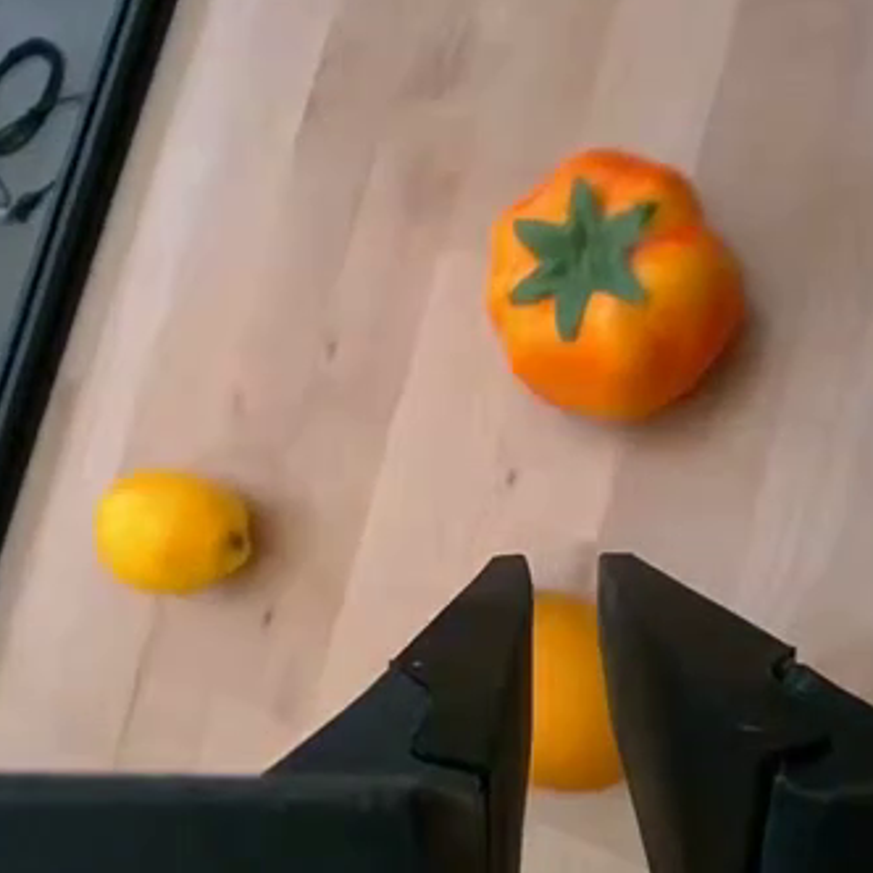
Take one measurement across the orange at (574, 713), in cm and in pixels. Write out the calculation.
Real span ≈ 5.5 cm
Opposite edges: (574, 595), (574, 790)
Apparent span = 790 - 595 = 195 px
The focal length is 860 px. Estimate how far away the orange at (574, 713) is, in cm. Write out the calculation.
Distance = focal length × real span / apparent span = 860 × 5.5 / 195 = 24.3 cm
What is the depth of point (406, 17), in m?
0.37
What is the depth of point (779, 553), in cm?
26.2
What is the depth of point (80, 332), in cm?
43.3
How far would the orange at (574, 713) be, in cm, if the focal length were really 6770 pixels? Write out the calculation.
Distance = focal length × real span / apparent span = 6770 × 5.5 / 195 = 190.9 cm
